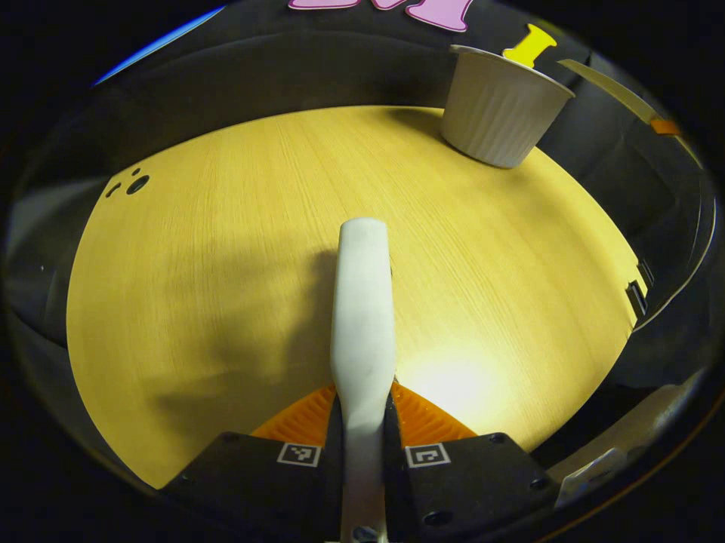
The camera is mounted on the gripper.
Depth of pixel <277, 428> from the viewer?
Around 8.2 centimetres.
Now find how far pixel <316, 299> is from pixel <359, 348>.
The distance is about 9.6 centimetres.
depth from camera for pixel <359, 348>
Its depth is about 11.2 centimetres.
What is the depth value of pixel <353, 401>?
Close to 10.0 centimetres.
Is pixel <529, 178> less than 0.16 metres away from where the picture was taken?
no
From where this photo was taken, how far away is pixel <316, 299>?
Maybe 19.9 centimetres.
